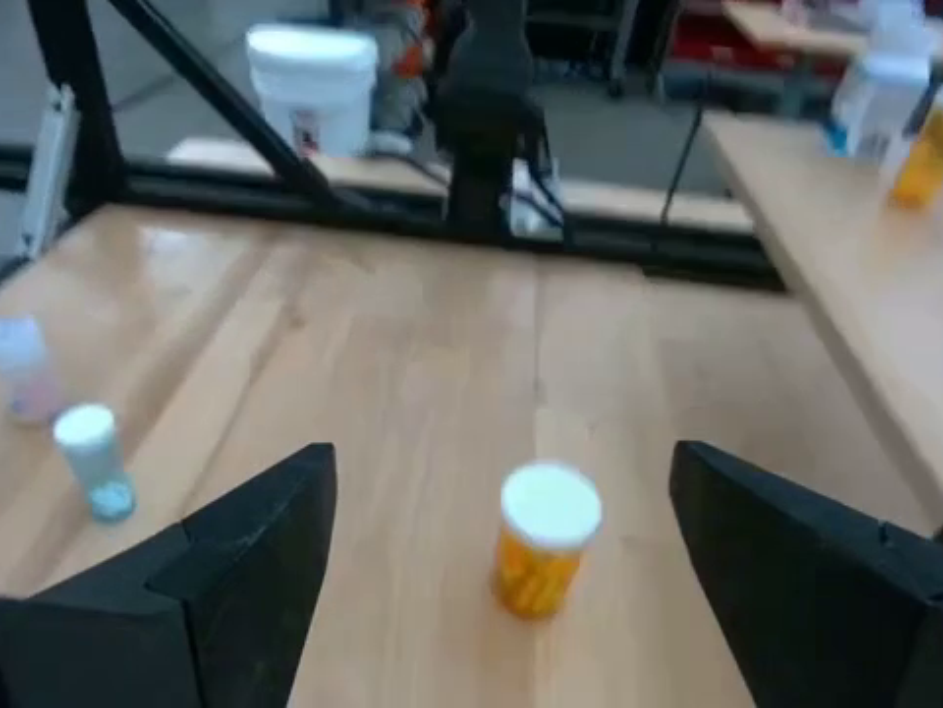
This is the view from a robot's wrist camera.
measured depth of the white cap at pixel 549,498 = 28 cm
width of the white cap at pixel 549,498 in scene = 4 cm
